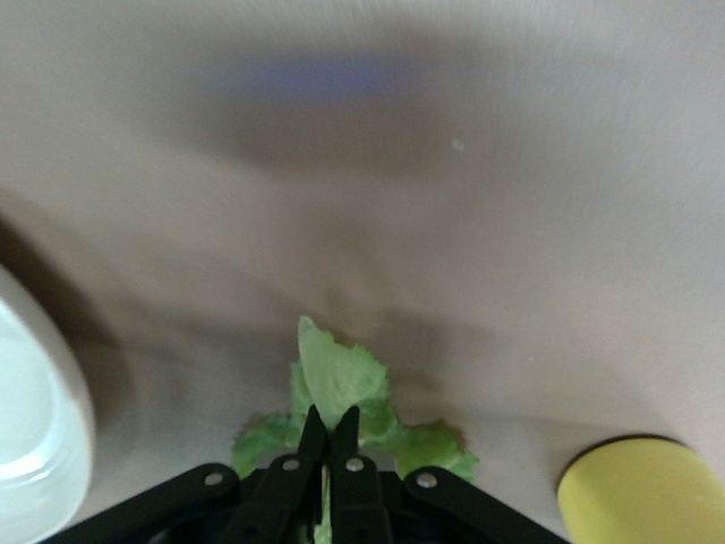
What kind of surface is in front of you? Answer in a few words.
A plain, greyish-beige surface

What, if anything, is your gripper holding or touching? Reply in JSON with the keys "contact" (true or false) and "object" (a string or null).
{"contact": true, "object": "green lettuce"}

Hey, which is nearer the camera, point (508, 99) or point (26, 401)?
point (508, 99)

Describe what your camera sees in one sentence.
A black gripper is at some leafy green lettuce over a plain greyish surface, with part of a white, rounded dish on the left and a yellow object with a dark rim on the right.

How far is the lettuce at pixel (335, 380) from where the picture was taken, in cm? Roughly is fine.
approx. 16 cm

